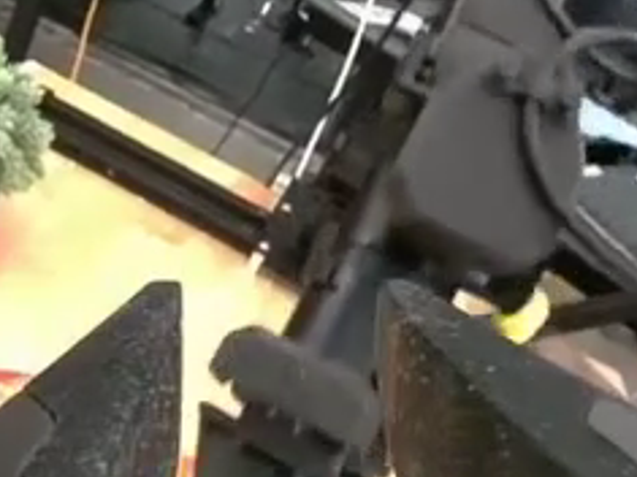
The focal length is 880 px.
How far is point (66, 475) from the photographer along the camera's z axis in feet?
0.197

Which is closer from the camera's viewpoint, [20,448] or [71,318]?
[20,448]

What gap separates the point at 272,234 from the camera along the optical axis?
0.832 metres

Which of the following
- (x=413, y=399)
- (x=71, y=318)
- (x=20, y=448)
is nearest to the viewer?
(x=20, y=448)

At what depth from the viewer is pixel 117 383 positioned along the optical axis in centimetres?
7.5

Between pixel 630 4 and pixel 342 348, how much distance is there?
90.5 cm

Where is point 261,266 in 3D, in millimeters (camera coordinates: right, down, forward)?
(-55, 25, 816)

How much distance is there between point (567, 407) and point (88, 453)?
3.9 cm

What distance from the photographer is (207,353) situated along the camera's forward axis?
664mm

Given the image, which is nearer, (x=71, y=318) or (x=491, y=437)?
(x=491, y=437)

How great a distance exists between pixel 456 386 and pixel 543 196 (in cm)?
23.7

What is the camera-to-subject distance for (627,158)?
1.381 meters

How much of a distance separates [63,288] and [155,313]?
0.578 meters

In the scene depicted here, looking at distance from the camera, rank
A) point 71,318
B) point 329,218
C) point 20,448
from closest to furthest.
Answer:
point 20,448, point 71,318, point 329,218

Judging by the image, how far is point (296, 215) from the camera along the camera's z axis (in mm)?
852

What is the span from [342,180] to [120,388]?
2.377 feet

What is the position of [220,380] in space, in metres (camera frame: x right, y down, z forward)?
(-0.033, 0.046, 0.292)

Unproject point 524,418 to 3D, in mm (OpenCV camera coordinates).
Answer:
(16, 14, 74)

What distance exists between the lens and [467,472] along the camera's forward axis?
3.27 inches

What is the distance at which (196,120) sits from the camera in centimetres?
330.2

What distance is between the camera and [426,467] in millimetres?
93

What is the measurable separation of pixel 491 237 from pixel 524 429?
23.7 cm

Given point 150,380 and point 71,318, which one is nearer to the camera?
point 150,380
